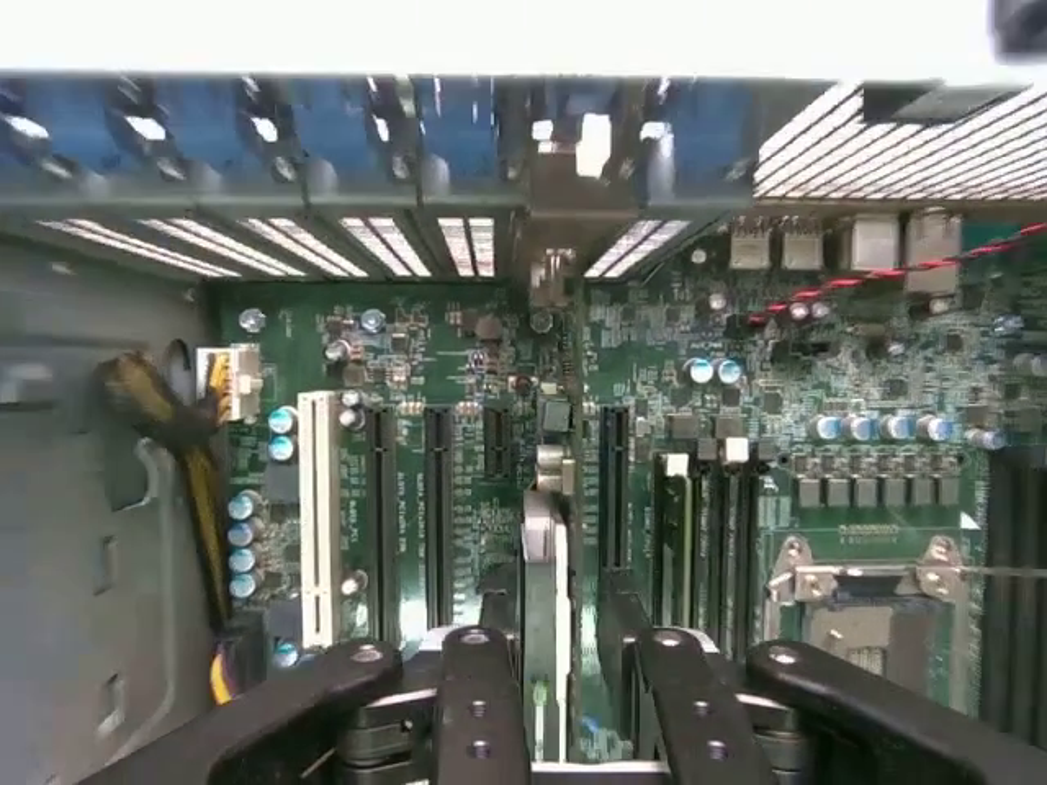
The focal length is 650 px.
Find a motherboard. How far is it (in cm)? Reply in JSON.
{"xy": [764, 434], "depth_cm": 23.2}
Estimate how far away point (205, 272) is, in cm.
19.6
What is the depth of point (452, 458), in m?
0.228
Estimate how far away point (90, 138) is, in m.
0.103
